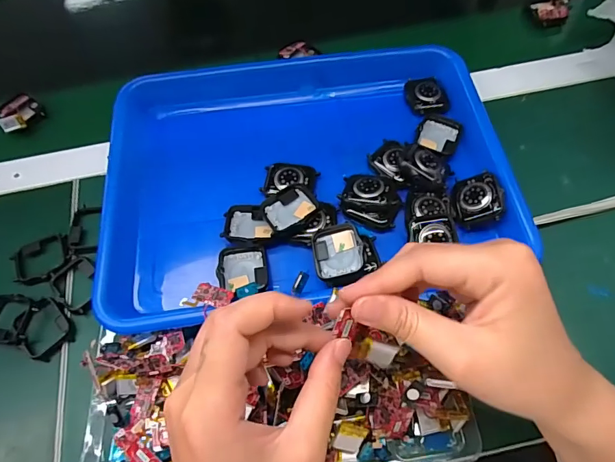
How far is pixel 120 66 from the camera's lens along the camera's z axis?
6.375 ft

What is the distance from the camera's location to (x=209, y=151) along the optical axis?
0.396 meters

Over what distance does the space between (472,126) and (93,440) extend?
382 mm

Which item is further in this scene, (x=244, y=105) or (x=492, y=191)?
(x=244, y=105)

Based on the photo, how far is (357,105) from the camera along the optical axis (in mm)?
418

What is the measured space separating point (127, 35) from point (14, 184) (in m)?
1.842

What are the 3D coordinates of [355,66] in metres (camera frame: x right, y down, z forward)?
(0.047, -0.161, 0.413)

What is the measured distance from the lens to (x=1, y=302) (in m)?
0.342

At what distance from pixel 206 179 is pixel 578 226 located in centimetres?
32.4

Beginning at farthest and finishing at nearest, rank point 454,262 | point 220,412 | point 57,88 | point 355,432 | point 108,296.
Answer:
point 57,88
point 108,296
point 355,432
point 454,262
point 220,412

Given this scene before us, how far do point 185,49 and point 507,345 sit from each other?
1.240m

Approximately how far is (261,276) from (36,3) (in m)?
1.779

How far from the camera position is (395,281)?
19.9 cm

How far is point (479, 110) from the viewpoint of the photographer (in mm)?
371

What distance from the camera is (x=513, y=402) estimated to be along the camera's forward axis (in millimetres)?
186

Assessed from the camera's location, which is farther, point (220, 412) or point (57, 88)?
point (57, 88)

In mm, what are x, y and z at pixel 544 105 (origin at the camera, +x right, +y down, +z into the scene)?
(230, -121, 410)

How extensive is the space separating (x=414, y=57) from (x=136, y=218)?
296 millimetres

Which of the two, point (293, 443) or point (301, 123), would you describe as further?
point (301, 123)

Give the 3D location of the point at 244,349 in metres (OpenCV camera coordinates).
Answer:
(-0.026, 0.048, 0.170)

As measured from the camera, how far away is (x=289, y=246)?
34.0 cm

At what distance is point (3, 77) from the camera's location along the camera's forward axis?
1447mm

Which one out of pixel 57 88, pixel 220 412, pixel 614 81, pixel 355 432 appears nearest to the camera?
pixel 220 412
